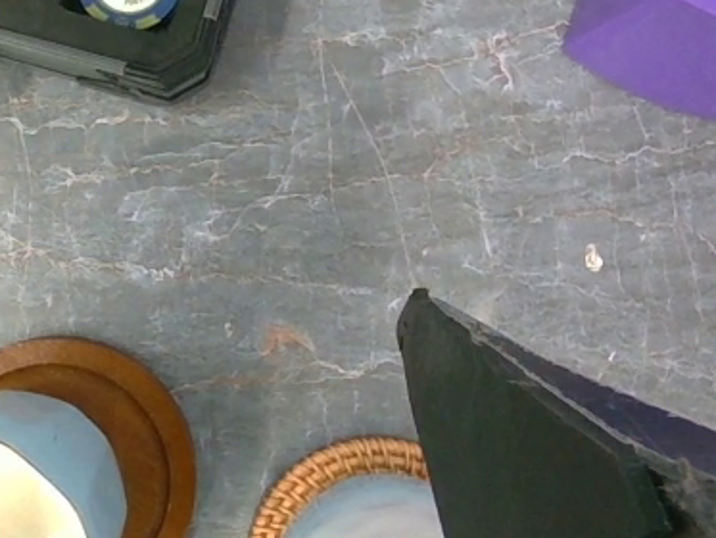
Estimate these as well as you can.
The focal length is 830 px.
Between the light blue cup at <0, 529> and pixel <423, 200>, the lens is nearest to the light blue cup at <0, 529>.
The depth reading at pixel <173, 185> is 12.7 in.
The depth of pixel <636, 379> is 13.9 in.
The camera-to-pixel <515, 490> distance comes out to 4.3 in.
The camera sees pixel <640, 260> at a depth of 13.9 in.
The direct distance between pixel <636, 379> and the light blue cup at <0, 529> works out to 9.7 in.
